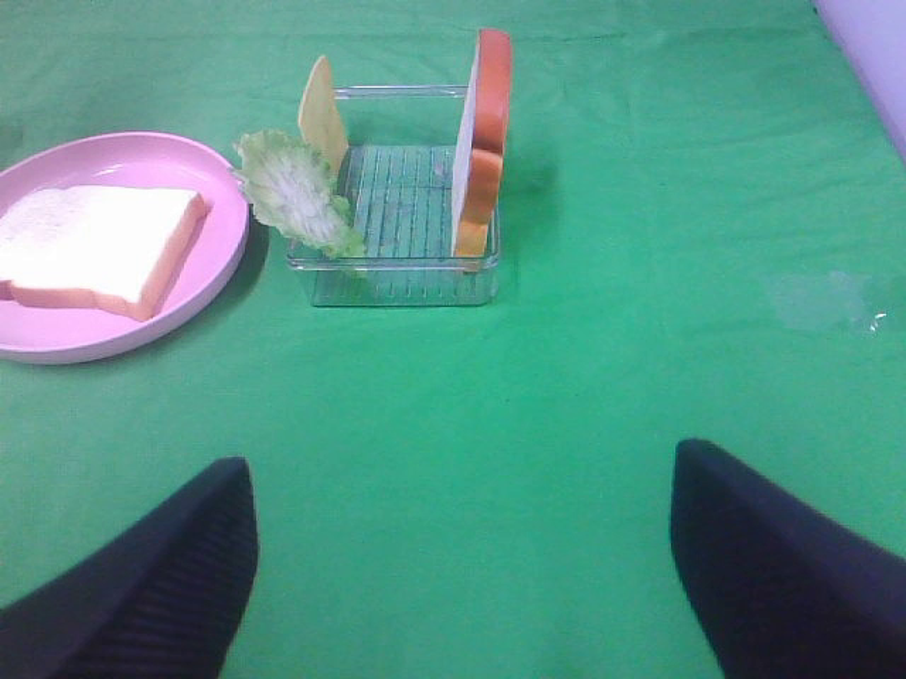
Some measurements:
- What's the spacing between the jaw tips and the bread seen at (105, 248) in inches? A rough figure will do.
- 17 inches
